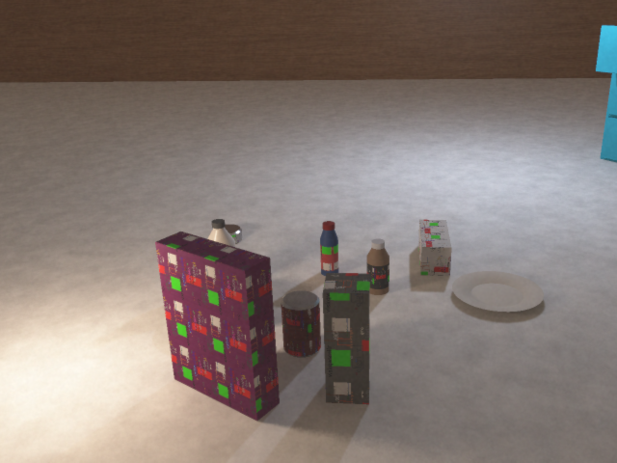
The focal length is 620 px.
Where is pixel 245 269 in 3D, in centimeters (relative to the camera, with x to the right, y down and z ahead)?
(-9.4, 5.7, 92.9)

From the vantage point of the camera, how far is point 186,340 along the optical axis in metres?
1.081

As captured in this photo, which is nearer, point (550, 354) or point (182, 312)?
point (182, 312)

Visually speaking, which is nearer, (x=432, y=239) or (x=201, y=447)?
(x=201, y=447)

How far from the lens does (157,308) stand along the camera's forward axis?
1.404 meters

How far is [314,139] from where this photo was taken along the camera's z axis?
2837mm

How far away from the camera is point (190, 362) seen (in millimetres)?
1095

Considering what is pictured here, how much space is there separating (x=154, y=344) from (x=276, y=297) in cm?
30.3

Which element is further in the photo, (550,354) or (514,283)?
(514,283)

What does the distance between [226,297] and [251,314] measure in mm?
50

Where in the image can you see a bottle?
(378, 267)

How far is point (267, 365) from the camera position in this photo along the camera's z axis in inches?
40.15

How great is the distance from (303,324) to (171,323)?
0.244 m

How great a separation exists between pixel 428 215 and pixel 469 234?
0.599ft

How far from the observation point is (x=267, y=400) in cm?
104.0

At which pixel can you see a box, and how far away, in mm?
[434, 248], 1479 mm

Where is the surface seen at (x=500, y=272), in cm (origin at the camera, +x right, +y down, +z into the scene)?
(45.4, 9.7, 147.5)

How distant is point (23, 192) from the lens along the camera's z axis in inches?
88.73

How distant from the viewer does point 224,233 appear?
1415mm
